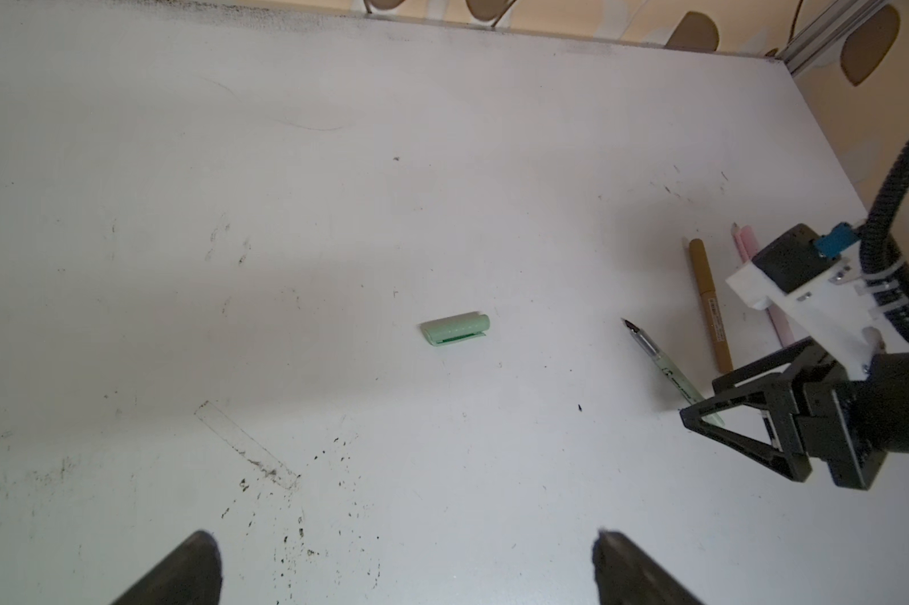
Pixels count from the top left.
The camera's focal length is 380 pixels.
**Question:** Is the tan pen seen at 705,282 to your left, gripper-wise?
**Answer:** Nope.

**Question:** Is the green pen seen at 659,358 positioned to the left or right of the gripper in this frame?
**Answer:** Right, that's it.

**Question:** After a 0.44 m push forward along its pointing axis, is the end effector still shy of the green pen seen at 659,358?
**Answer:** Nope.

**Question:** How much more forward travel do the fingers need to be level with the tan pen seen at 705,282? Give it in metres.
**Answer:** Roughly 0.316 m.

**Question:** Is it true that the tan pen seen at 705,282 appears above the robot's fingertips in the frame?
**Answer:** Yep.

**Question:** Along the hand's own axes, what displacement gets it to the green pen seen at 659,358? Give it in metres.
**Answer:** It's 0.241 m to the right, 0.091 m down and 0.251 m forward in the gripper's frame.

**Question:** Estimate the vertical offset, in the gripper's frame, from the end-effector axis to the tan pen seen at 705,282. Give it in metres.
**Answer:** The gripper's vertical error to the tan pen seen at 705,282, expressed in its own frame, is 0.044 m down.

